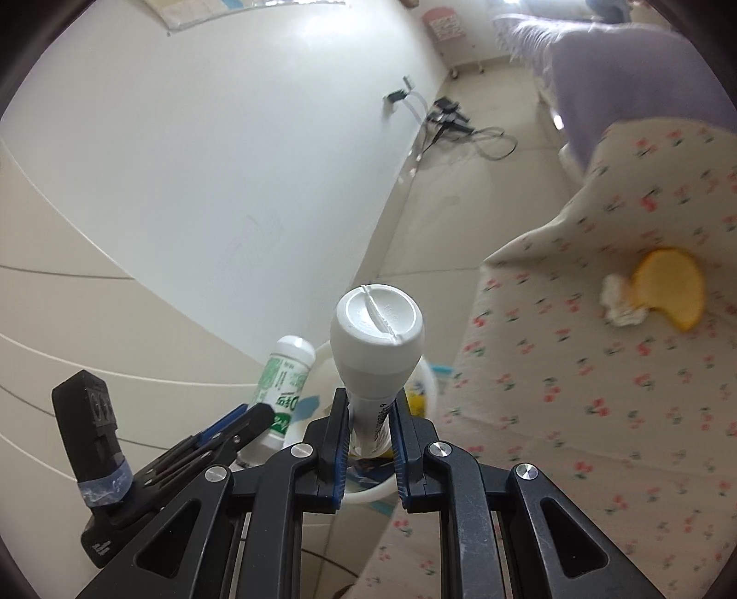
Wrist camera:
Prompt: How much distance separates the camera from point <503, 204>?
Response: ~0.716 m.

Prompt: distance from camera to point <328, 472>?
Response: ~0.071 m.

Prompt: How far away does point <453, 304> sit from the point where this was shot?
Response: ~0.640 m.

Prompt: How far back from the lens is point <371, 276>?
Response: ~0.814 m.

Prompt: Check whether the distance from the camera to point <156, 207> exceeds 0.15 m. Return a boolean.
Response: True

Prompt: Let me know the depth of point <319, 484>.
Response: ~0.067 m.

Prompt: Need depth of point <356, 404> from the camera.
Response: ~0.093 m.

